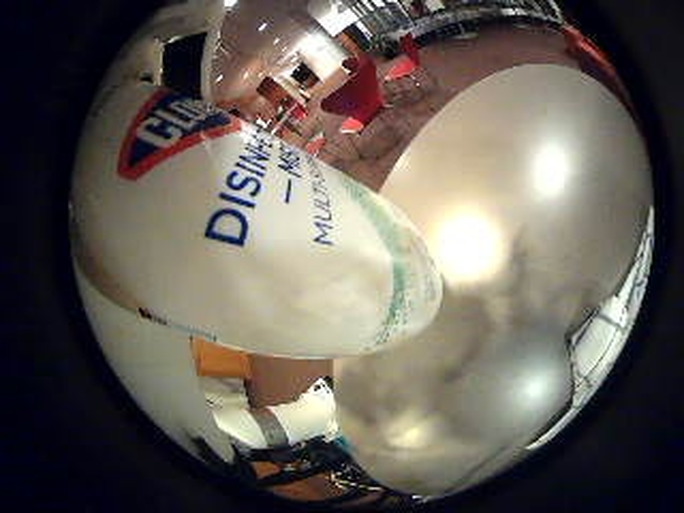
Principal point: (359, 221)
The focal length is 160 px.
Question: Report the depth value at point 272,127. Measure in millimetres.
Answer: 3982

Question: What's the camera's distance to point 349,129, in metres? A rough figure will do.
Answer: 1.21

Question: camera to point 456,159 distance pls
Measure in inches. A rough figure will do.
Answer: 8

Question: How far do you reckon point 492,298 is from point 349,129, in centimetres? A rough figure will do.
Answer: 136

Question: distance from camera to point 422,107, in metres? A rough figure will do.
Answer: 1.47

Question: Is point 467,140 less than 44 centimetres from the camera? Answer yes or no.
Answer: yes

